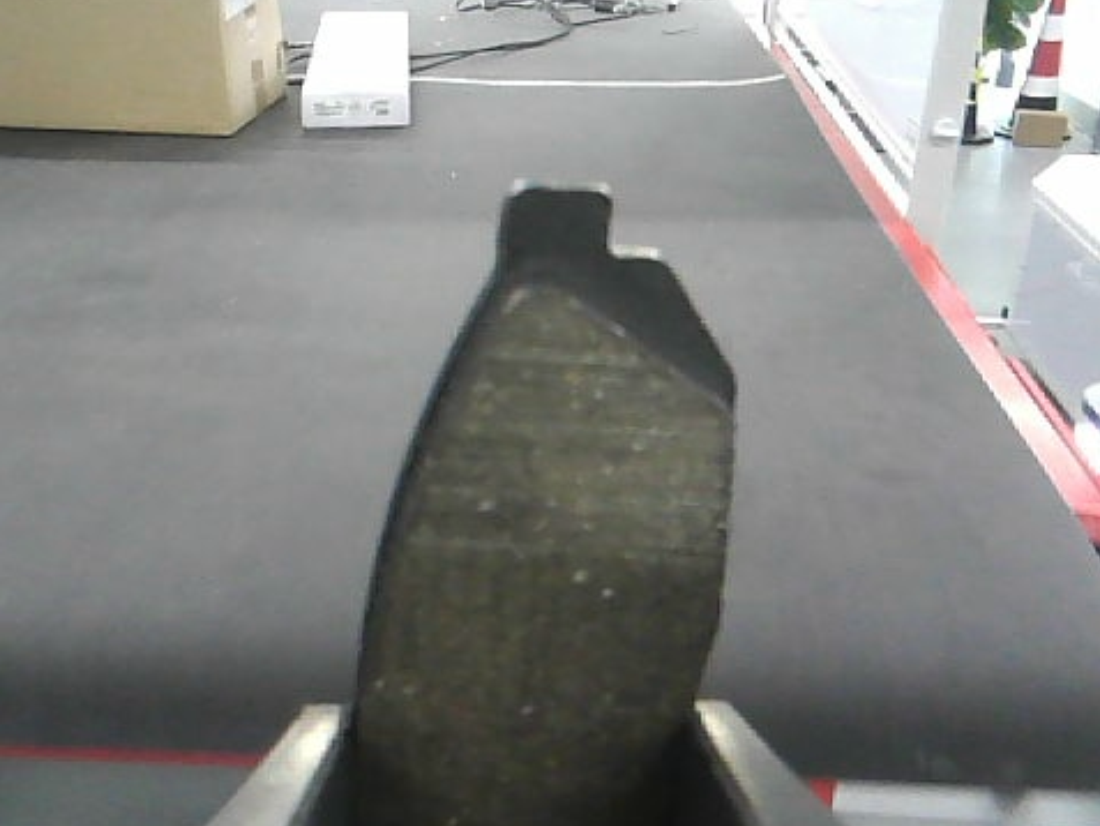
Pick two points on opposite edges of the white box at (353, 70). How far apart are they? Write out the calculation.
Actual size ≈ 13.6 cm
Opposite edges: (307, 70), (409, 70)
Apparent size = 409 - 307 = 102 px
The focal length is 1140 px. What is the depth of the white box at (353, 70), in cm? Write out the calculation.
Depth = focal length · actual size / apparent size = 1140 · 13.6 / 102 = 152.0 cm
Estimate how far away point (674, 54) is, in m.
1.86
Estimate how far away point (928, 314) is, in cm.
94.9
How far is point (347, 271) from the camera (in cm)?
104.5
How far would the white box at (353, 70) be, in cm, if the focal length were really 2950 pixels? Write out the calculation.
Depth = focal length · actual size / apparent size = 2950 · 13.6 / 102 = 393.3 cm
